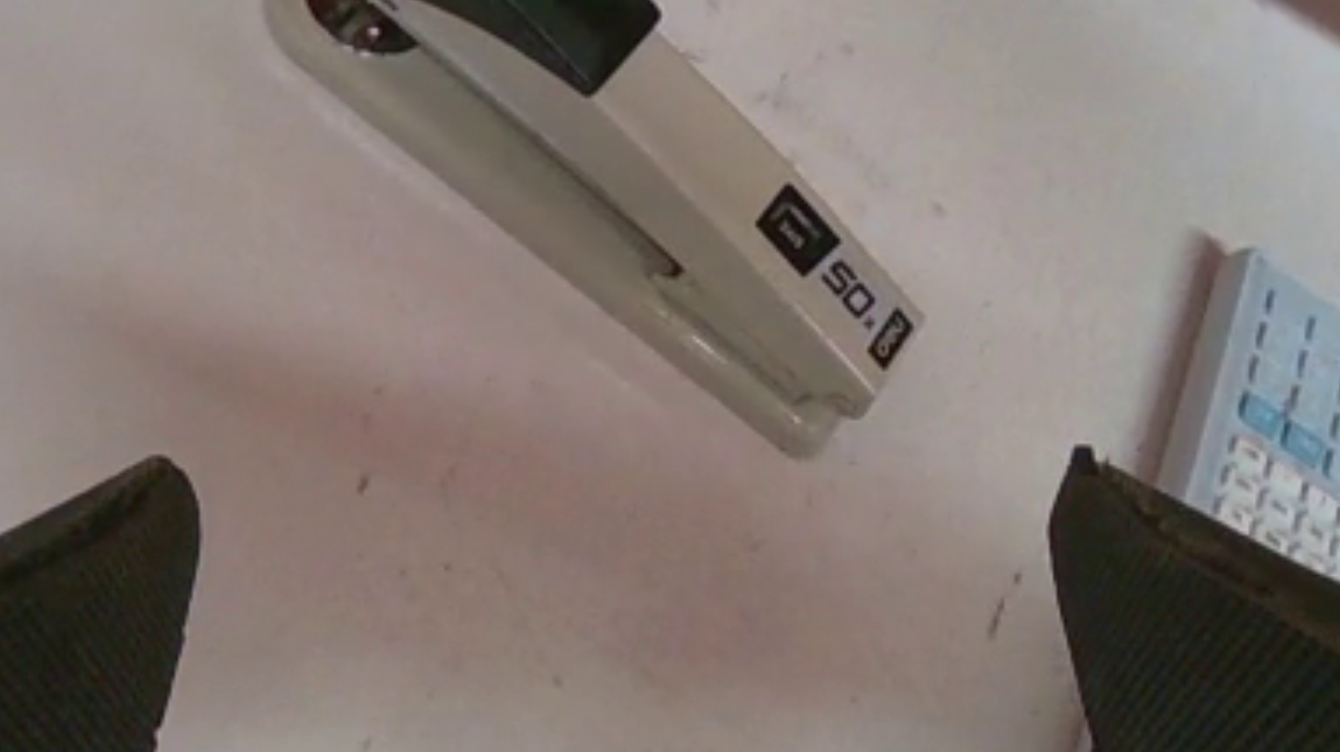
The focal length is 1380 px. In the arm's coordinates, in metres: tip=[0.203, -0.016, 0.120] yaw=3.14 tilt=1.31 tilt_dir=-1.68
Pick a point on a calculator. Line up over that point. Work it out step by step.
Calculator: at (1317, 438)
Where the gripper would land: (399, 662)
Offset right in the picture ~ 0.213 m
Offset up in the picture ~ 0.061 m
Picture right, in the arm's axes = (cos(yaw), sin(yaw)) = (cos(3.14), sin(3.14)) = (-1.000, 0.002)
Picture up, in the arm's axes = (-sin(yaw), cos(yaw)) = (-0.002, -1.000)
Move = offset right * picture right + offset up * picture up = 0.213 * (-1.000, 0.002) + 0.061 * (-0.002, -1.000) = (-0.213, -0.061) m
Target = tip + move = (0.203, -0.016) + (-0.213, -0.061) = (-0.010, -0.077) m
Distance to move = sqrt((-0.213)**2 + (-0.061)**2) = 0.222 m
Lined up before the move (within 0.02 m)? 0.222 >= 0.02, so no
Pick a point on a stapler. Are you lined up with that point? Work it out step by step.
Stapler: at (453, 8)
Where the gripper would land: (399, 662)
Offset right in the picture ~ -0.007 m, after correcting for the viewing angle (in raw pixels, the point is right of the landing spot)
Offset up in the picture ~ 0.110 m
Picture right, in the arm's axes = (cos(yaw), sin(yaw)) = (cos(3.14), sin(3.14)) = (-1.000, 0.002)
Picture up, in the arm's axes = (-sin(yaw), cos(yaw)) = (-0.002, -1.000)
Move = offset right * picture right + offset up * picture up = -0.007 * (-1.000, 0.002) + 0.110 * (-0.002, -1.000) = (0.007, -0.110) m
Target = tip + move = (0.203, -0.016) + (0.007, -0.110) = (0.210, -0.126) m
Distance to move = sqrt(0.007**2 + (-0.110)**2) = 0.110 m
Lined up (within 0.02 m)? 0.110 >= 0.02, so no
